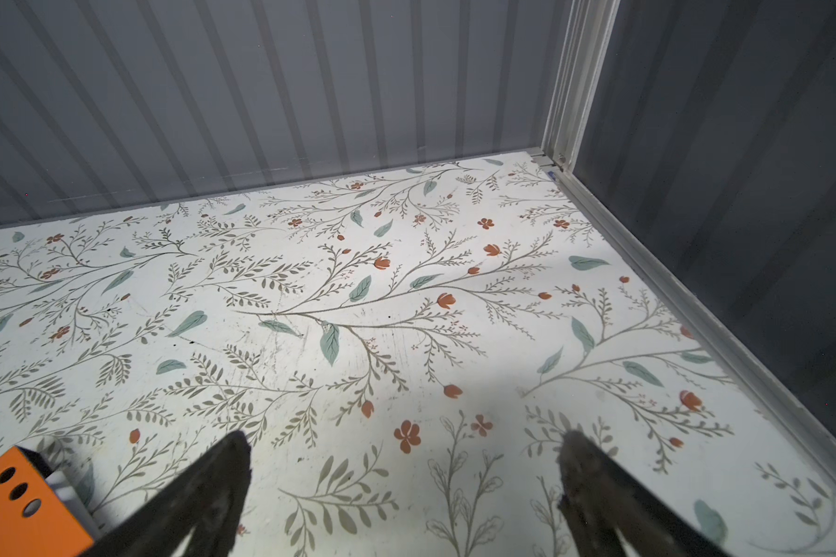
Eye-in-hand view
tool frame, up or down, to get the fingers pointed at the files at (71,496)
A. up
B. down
B
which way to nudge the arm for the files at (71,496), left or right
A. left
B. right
A
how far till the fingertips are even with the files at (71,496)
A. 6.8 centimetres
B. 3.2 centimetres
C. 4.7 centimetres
C
